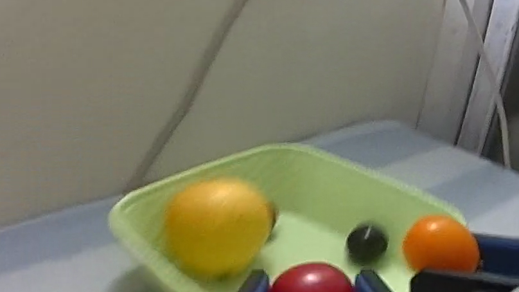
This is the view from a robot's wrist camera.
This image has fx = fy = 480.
Along the camera's left-right direction, which way would the yellow lemon-like fruit @ (215,234) have to move to get closer to the small dark fruit @ (366,244): right or left?
right
Between the yellow lemon-like fruit @ (215,234) and the small dark fruit @ (366,244), which has the smaller pixel column number, counting from the image's left edge: the yellow lemon-like fruit @ (215,234) or the small dark fruit @ (366,244)?
the yellow lemon-like fruit
